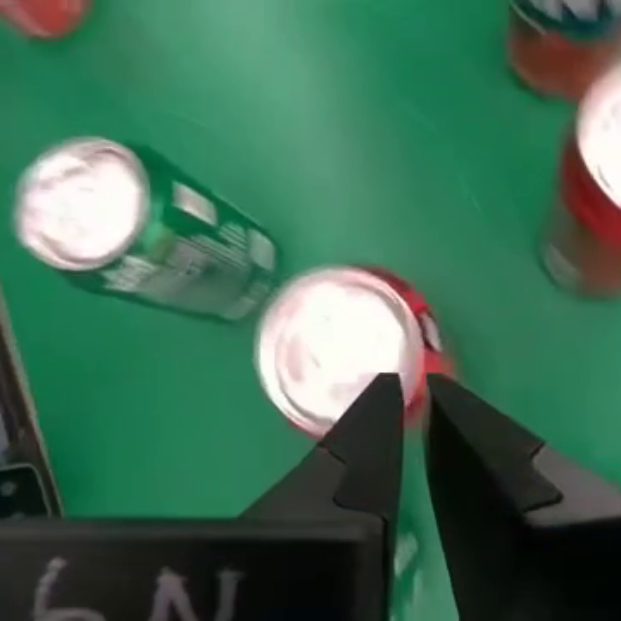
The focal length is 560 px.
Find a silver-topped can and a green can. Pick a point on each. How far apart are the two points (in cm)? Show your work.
Silver-topped can: pixel (338, 337), depth ≈ 18.8 cm
Green can: pixel (123, 223), depth ≈ 21.1 cm
Gap across the image ≈ 9.3 cm
Depth gap = 21.1 - 18.8 = 2.3 cm
Straight-line distance = √(gap across the image² + depth gap²) = √(9.3² + 2.3²) = 9.6 cm
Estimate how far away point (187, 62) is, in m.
0.365
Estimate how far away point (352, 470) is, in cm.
6.7
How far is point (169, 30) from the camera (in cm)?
37.2
